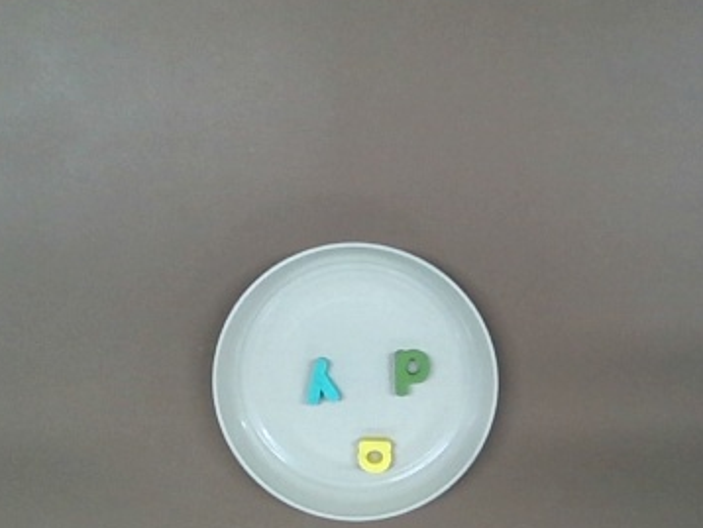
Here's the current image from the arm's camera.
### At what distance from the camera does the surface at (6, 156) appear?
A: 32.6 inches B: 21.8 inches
B

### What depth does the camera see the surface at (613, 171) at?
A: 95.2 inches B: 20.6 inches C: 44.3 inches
B

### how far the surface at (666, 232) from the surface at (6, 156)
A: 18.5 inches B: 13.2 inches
A

